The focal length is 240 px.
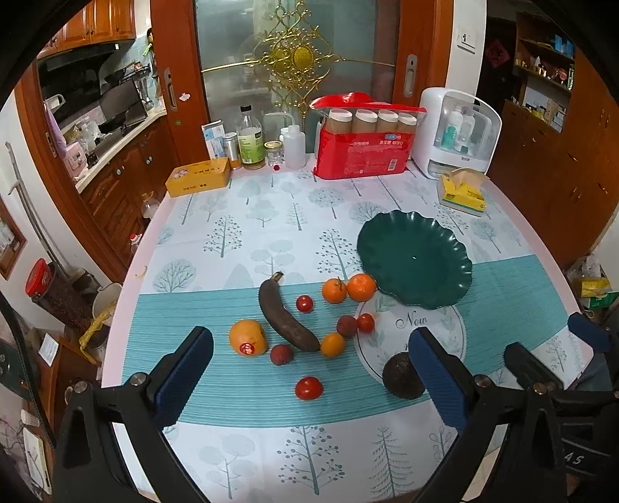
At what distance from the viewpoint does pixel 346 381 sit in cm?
30.2

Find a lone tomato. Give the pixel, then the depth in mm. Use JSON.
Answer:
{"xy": [309, 388], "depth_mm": 273}

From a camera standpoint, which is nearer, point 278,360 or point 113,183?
point 278,360

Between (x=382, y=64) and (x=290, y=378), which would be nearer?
(x=290, y=378)

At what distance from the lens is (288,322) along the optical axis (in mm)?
330

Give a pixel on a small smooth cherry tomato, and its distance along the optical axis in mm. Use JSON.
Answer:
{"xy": [304, 303], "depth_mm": 360}

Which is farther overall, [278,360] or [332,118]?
[332,118]

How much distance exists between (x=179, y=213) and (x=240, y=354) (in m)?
0.414

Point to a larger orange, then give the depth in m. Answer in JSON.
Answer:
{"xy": [247, 337], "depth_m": 0.299}

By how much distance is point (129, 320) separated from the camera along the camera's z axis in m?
0.352

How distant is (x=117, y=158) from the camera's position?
3.485 feet

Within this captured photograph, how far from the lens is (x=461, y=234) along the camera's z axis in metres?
0.491

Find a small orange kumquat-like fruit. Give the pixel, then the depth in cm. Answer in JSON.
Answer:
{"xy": [332, 344], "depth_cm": 31.3}

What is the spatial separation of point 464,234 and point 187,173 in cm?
75.9

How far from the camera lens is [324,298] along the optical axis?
379 millimetres

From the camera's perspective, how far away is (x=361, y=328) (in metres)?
0.339

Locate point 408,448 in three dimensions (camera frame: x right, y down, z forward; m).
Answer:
(0.138, 0.255, 0.230)

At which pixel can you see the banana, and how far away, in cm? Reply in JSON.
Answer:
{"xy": [286, 319], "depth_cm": 33.3}

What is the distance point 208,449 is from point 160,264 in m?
0.371

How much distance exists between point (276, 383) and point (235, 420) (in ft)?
0.270

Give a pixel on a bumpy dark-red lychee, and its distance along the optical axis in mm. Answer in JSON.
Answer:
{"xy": [346, 325], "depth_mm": 331}

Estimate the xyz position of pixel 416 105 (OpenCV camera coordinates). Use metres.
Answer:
(0.372, -0.537, 0.622)

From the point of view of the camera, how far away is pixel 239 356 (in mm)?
325
